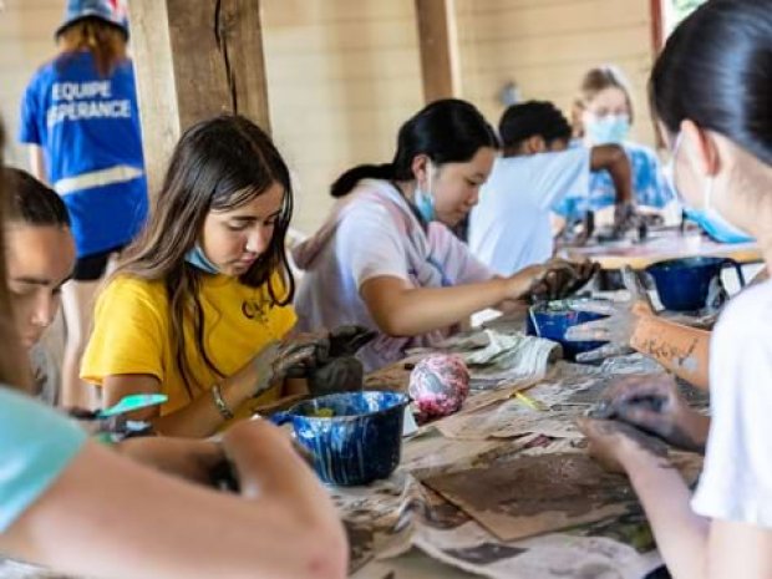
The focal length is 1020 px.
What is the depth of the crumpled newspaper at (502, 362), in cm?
182.9
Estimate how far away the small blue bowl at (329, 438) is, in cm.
122.5
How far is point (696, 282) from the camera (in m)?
2.18
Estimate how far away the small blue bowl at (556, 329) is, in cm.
189.4
